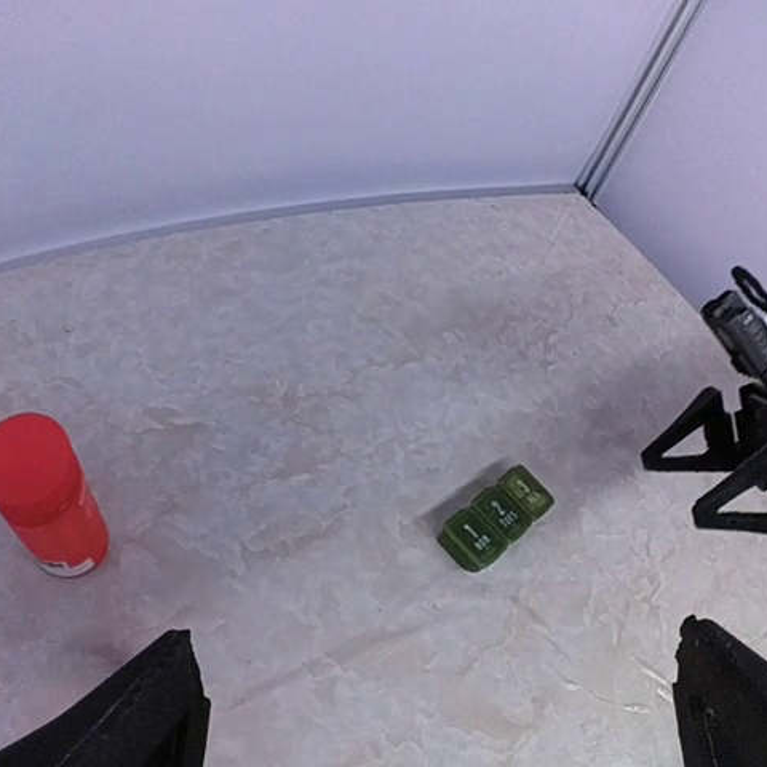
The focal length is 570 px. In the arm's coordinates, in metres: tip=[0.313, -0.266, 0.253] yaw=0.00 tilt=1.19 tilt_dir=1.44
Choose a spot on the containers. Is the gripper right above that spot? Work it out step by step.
Containers: pixel (497, 516)
Going straight down, the gripper lands at: (298, 745)
Offset right in the picture: about 0.120 m
Offset up in the picture: about 0.159 m
Picture right, in the arm's axes = (cos(yaw), sin(yaw)) = (cos(0.00), sin(0.00)) = (1.000, 0.000)
Picture up, in the arm's axes = (-sin(yaw), cos(yaw)) = (0.000, 1.000)
Move = offset right * picture right + offset up * picture up = 0.120 * (1.000, 0.000) + 0.159 * (0.000, 1.000) = (0.120, 0.159) m
Target = tip + move = (0.313, -0.266) + (0.120, 0.159) = (0.433, -0.107) m
Length of the move = sqrt(0.120^2 + 0.159^2) = 0.199 m
Lined up (within 0.02 m)? 0.199 >= 0.02, so no
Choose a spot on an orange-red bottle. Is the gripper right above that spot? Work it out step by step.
Orange-red bottle: pixel (40, 494)
Going straight down, the gripper lands at: (298, 745)
Offset right in the picture: about -0.144 m
Offset up in the picture: about 0.081 m
Picture right, in the arm's axes = (cos(yaw), sin(yaw)) = (cos(0.00), sin(0.00)) = (1.000, 0.000)
Picture up, in the arm's axes = (-sin(yaw), cos(yaw)) = (0.000, 1.000)
Move = offset right * picture right + offset up * picture up = -0.144 * (1.000, 0.000) + 0.081 * (0.000, 1.000) = (-0.144, 0.081) m
Target = tip + move = (0.313, -0.266) + (-0.144, 0.081) = (0.169, -0.185) m
Length of the move = sqrt((-0.144)^2 + 0.081^2) = 0.165 m
Lined up (within 0.02 m)? 0.165 >= 0.02, so no
